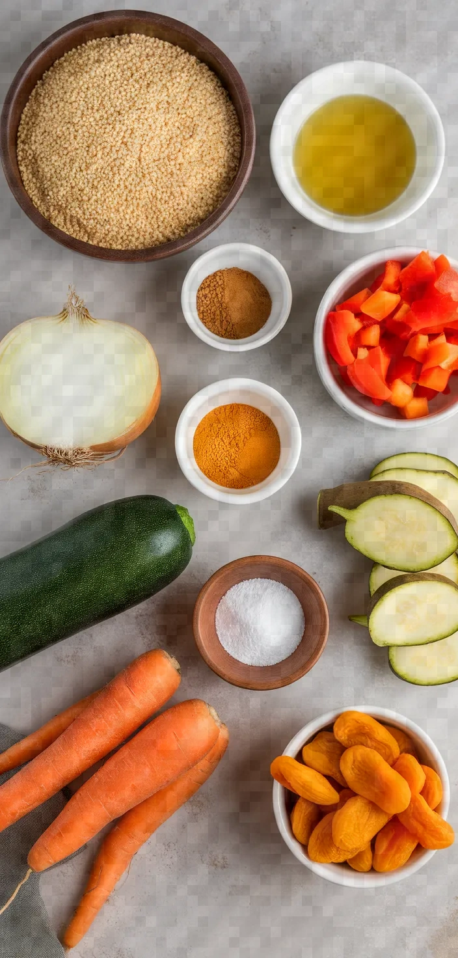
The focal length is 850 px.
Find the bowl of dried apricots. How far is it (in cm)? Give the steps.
Position in the image: (362, 796)
Edge pixels: (297, 733), (427, 860)
Size in the image = sqrt((427 - 297)**2 + (860 - 733)**2) = 182 px
Actual size ~ 9.2 cm
Distance = focal length * actual size / size in the image = 850 * 9.2 / 182 = 43.0 cm
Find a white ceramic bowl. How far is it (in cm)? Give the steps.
Position in the image: (346, 870)
Edge pixels: (334, 883), (390, 711)
Size in the image = sqrt((390 - 334)**2 + (883 - 711)**2) = 181 px
Actual size ~ 9.3 cm
Distance = focal length * actual size / size in the image = 850 * 9.3 / 181 = 43.7 cm
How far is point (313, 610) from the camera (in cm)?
45.8
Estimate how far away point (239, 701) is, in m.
0.489
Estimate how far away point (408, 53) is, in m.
0.494
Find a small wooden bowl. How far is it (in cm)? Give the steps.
Position in the image: (304, 647)
Edge pixels: (198, 649), (324, 597)
Size in the image = sqrt((324 - 198)**2 + (649 - 597)**2) = 136 px
Actual size ~ 7.3 cm
Distance = focal length * actual size / size in the image = 850 * 7.3 / 136 = 45.6 cm
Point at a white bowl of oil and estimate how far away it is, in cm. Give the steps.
Position in the image: (381, 120)
Edge pixels: (274, 174), (441, 122)
Size in the image = sqrt((441 - 274)**2 + (174 - 122)**2) = 175 px
Actual size ~ 9.5 cm
Distance = focal length * actual size / size in the image = 850 * 9.5 / 175 = 46.1 cm
